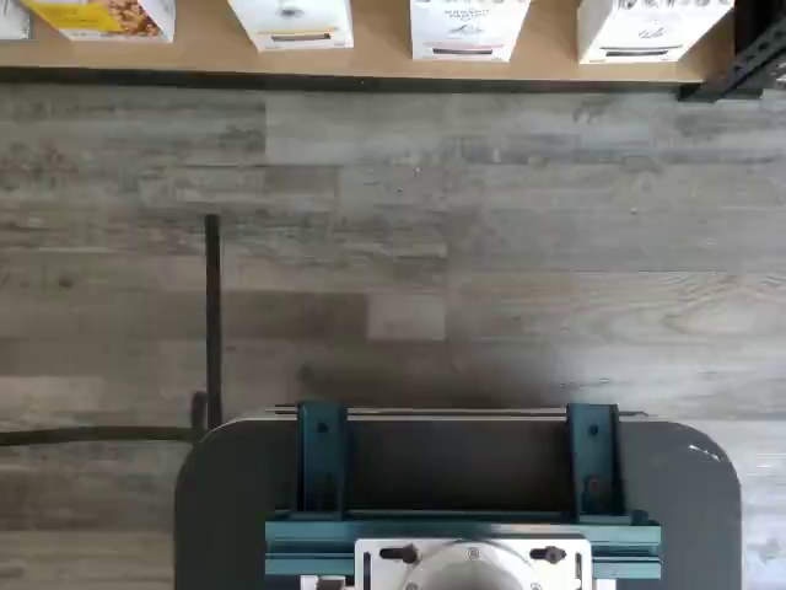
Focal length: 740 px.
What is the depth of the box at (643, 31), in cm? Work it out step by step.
True size ≈ 14.0 cm
Endpoints: (579, 31), (705, 31)
Size in pixels = 705 − 579 = 126 px
Distance = focal length × true size ÷ size in pixels = 740 × 14.0 ÷ 126 = 82.2 cm
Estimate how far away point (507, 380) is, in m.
0.981
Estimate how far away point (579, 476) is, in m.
0.620
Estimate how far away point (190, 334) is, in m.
0.995
